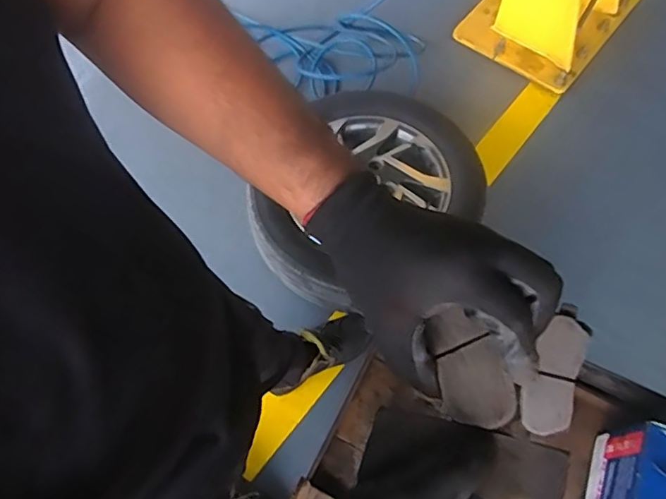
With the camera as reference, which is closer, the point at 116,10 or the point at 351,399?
the point at 116,10

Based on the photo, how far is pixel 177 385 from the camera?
0.373m

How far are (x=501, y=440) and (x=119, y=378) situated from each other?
0.739 feet

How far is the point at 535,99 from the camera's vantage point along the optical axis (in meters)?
1.848

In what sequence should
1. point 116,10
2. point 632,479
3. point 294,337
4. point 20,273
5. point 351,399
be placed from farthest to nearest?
point 294,337 → point 351,399 → point 632,479 → point 116,10 → point 20,273

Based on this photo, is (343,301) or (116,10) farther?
(343,301)

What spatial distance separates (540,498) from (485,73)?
5.876ft

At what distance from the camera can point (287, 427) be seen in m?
1.271

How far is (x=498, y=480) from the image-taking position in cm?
31.5

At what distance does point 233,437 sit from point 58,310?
0.294 metres

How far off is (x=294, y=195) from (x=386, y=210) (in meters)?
0.059

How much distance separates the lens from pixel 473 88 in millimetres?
1904

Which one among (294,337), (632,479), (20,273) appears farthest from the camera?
(294,337)

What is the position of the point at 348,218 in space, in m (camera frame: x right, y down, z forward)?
(0.010, -0.019, 0.340)

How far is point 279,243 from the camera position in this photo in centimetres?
131.3

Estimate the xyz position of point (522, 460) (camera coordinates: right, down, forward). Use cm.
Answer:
(10.9, 12.1, 31.8)

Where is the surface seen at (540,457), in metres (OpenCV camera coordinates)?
(0.118, 0.118, 0.314)

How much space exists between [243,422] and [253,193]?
34.75 inches

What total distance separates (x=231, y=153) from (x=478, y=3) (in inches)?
73.53

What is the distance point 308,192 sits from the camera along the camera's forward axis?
34.9 cm

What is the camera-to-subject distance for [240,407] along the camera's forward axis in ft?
1.749

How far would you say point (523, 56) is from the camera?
1.845 metres

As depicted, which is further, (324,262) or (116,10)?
(324,262)
